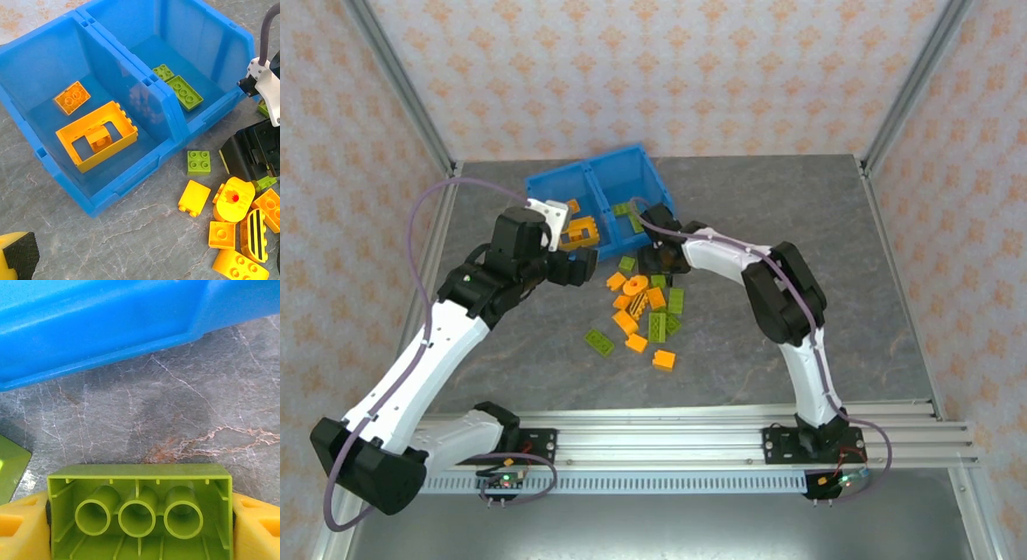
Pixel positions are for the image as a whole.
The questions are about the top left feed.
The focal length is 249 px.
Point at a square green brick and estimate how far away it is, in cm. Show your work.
Location: (199, 161)
Opposite edges: (198, 150), (198, 174)
Size in pixels = 174 − 150 = 24 px
Actual size ≈ 3.5 cm
Distance from the camera = focal length × actual size ÷ size in pixels = 249 × 3.5 ÷ 24 = 36.3 cm
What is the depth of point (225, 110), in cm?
37.3
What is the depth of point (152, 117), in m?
0.333
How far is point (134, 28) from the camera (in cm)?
44.0
